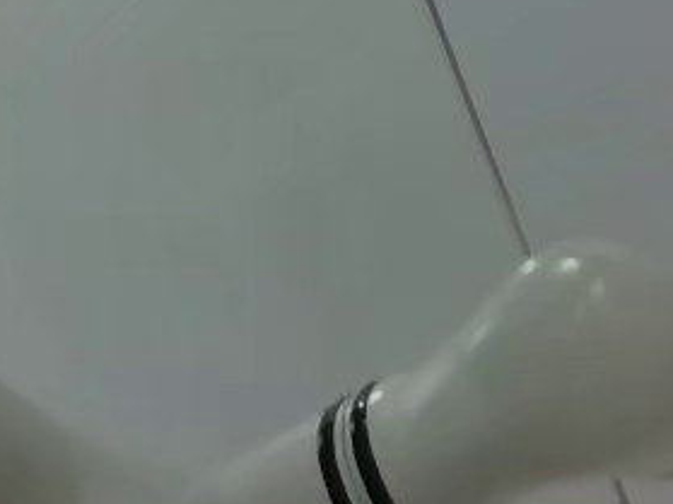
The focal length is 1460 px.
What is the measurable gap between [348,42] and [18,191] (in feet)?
0.741

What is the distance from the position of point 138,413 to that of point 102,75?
0.214m

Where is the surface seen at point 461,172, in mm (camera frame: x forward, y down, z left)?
(871, -47, -74)

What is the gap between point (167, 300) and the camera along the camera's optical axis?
875 millimetres

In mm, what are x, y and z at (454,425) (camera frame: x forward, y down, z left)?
(463, 54, -37)

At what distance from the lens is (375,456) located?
1.553 ft

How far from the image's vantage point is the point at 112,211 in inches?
35.07

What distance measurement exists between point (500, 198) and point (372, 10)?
0.467 feet

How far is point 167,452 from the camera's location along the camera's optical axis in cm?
85.8

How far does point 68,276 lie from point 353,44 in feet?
0.738

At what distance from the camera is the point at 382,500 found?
47.1 cm

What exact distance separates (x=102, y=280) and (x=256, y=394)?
0.119 meters

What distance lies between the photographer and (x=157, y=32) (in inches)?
35.84

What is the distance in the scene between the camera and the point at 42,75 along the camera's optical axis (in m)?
0.915

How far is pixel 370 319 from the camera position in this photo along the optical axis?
85.9 centimetres

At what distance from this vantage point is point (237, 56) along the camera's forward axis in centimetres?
90.1

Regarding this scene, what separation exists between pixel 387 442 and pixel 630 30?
473 millimetres

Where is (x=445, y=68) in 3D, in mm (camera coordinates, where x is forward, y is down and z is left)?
(883, -111, -65)
